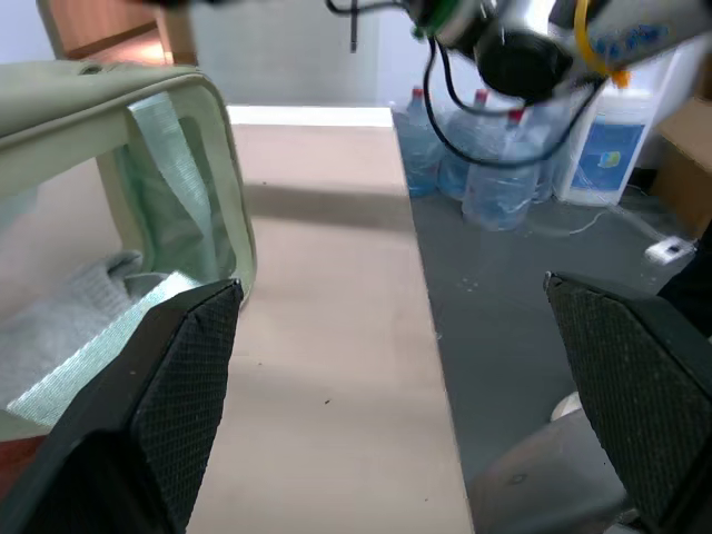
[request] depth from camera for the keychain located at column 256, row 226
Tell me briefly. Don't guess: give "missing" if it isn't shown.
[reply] missing
